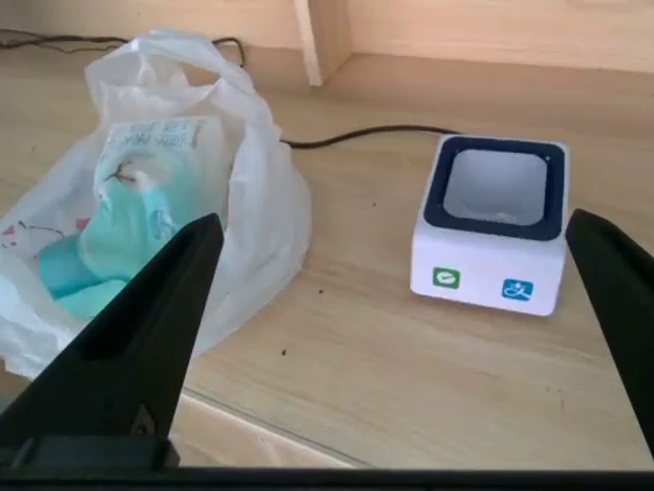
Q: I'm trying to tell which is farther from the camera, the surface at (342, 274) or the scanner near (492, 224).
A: surface at (342, 274)
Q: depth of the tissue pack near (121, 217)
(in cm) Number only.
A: 30.4
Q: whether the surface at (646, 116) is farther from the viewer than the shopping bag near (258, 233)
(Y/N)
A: Y
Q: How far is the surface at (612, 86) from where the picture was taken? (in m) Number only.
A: 0.478
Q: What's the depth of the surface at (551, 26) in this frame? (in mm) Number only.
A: 486
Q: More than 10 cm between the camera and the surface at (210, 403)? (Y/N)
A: Y
